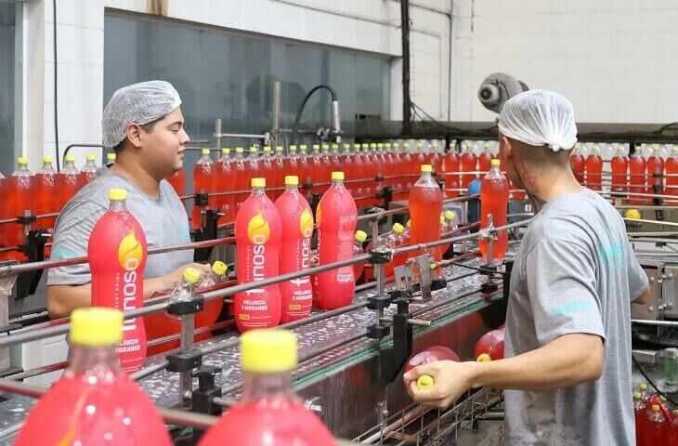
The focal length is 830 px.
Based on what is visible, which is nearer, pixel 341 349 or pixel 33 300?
pixel 341 349

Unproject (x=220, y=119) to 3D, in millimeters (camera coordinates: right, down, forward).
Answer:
(-768, -672, 5379)

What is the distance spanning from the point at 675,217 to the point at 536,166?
2.87 meters

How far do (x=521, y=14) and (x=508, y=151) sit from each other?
20.4 ft

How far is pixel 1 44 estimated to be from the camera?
4.02m

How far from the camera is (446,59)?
791cm

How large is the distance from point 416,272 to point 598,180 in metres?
3.93

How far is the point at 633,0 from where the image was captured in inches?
276

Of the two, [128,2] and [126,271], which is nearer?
[126,271]

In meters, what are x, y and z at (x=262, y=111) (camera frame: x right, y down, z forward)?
(-0.53, -0.78, 5.79)

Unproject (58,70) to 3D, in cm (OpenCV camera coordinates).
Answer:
(-139, -75, 409)

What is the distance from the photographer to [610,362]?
61.2 inches

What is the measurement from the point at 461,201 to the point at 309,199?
1307mm

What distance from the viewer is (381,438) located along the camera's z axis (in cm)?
178

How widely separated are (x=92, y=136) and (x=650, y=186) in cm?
334

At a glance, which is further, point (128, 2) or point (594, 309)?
point (128, 2)

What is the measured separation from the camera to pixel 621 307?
159cm

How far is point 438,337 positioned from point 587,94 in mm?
5656

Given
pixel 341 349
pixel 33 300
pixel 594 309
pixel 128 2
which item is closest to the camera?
pixel 594 309

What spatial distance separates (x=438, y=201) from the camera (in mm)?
2516

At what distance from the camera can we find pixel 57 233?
1.97 metres

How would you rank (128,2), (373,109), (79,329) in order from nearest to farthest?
(79,329) → (128,2) → (373,109)

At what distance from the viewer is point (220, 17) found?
523 centimetres
